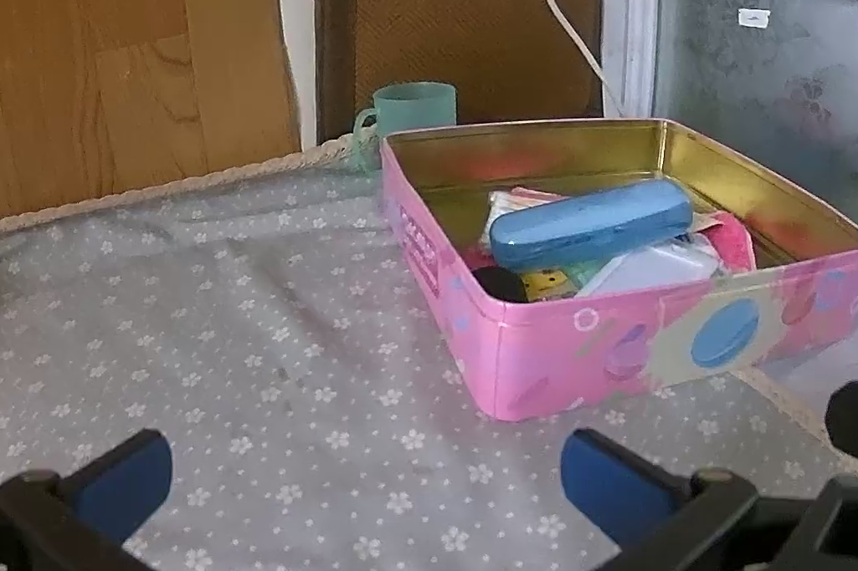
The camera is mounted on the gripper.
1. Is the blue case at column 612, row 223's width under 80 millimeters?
Yes.
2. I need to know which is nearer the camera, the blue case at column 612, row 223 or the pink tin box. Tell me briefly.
The pink tin box, I think.
